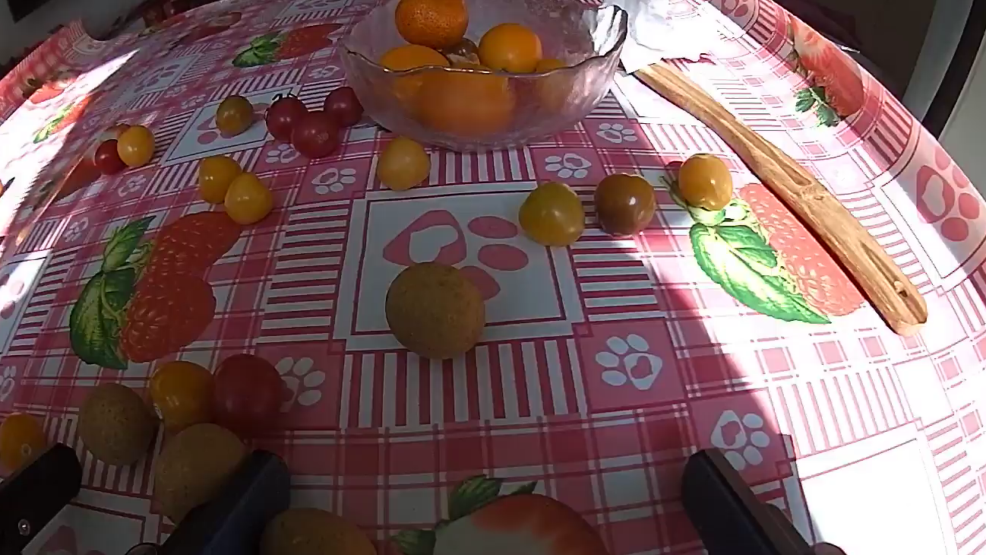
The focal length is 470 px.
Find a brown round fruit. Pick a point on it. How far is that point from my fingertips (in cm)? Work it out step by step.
Where the fingertips would meet: pixel (487, 452), depth: about 12.9 cm
Brown round fruit: pixel (434, 306), depth: about 11.9 cm
Ahead = object depth - fingertip depth = 11.9 - 12.9 = -1.0 cm
Right of the fingertips: about -1.4 cm
Down from the fingertips: about -4.1 cm
Total distance = sqrt(ahead^2 + right^2 + down^2) = sqrt((-1.0)^2 + (-1.4)^2 + (-4.1)^2) = 4.4 cm
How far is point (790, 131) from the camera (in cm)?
21.0
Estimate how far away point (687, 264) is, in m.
0.15
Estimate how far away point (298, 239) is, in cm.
16.1
